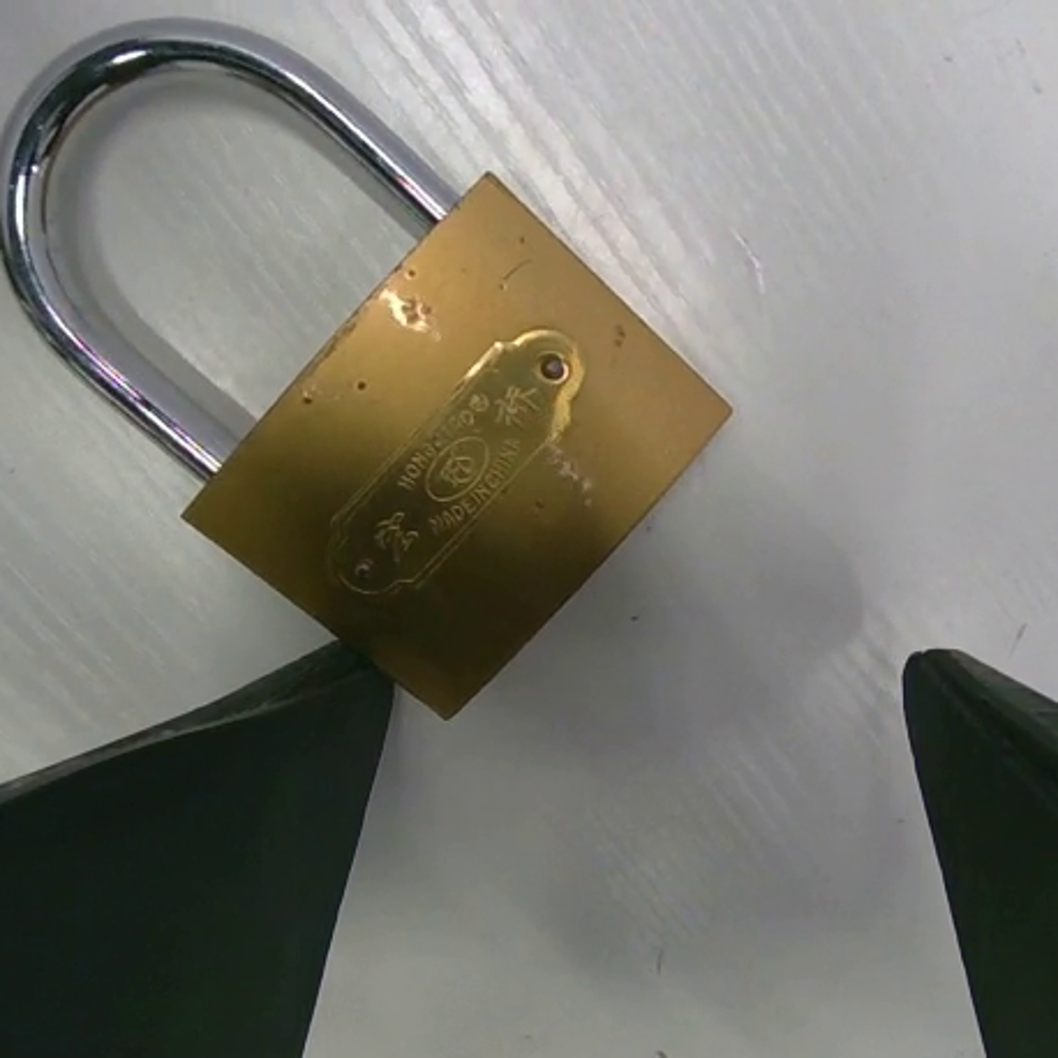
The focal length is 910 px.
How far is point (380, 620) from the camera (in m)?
0.135
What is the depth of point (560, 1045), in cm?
17.5
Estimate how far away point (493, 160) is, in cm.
13.7
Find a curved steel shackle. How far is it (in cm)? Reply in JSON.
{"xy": [135, 51], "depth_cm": 12.3}
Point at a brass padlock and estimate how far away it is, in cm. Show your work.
Position in the image: (493, 421)
Edge pixels: (41, 78), (590, 573)
Apparent span = √((590 − 41)² + (573 − 78)²) = 739 px
Real span ≈ 10.1 cm
Distance from the camera = focal length × real span / apparent span = 910 × 10.1 / 739 = 12.4 cm
